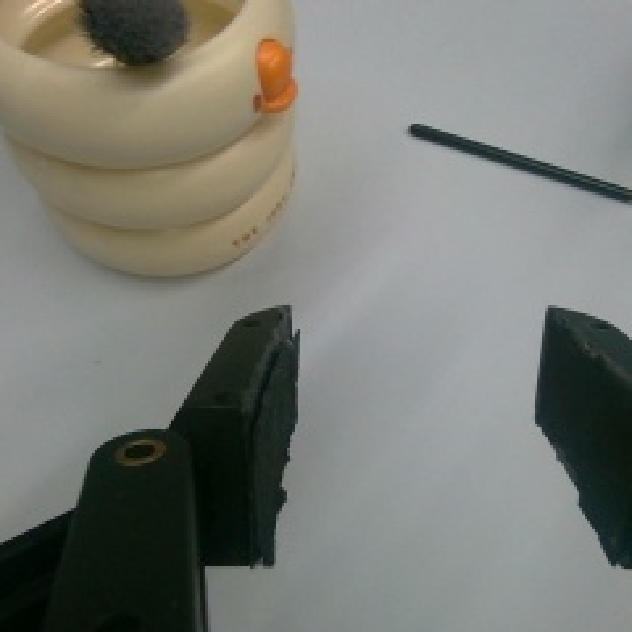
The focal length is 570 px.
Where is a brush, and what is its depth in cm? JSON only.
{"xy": [138, 30], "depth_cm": 13.1}
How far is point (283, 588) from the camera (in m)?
0.191
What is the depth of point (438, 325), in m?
0.241
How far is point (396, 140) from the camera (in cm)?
28.2
